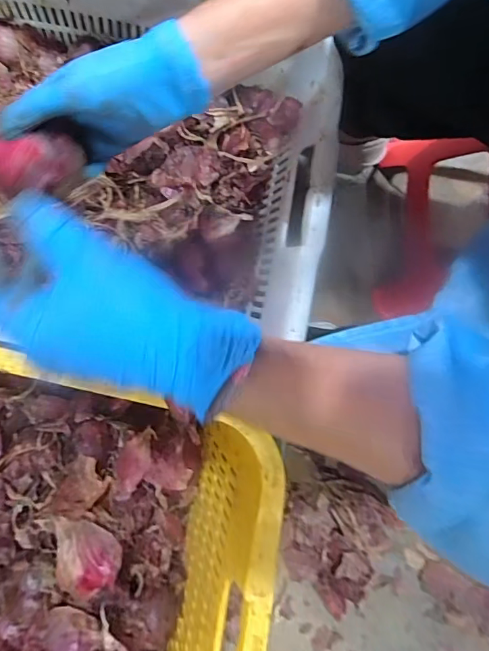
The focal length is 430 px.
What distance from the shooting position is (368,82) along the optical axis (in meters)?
0.38

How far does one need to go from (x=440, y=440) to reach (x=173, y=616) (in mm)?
553

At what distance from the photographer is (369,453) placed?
0.25m

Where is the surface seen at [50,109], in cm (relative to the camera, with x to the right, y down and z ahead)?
(-12.2, -13.6, 22.5)

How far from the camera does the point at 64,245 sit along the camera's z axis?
190 mm

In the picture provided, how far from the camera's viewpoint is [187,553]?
677mm

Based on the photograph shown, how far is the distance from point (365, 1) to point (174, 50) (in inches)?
4.94

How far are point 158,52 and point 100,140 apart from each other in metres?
0.09

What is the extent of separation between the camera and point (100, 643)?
584 mm

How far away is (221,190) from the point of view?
567 mm

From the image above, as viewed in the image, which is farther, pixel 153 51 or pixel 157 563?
pixel 157 563

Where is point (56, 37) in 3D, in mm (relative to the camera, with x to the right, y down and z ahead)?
(-276, -428, 501)

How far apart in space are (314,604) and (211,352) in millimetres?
738

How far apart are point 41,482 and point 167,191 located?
40.5cm

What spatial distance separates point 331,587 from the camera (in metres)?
0.83

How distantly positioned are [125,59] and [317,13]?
5.18 inches

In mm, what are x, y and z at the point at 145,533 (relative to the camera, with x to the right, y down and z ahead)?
(-143, 246, 645)

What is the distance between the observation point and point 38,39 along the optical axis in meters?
0.48

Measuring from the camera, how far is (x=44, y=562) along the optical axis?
1.795 feet
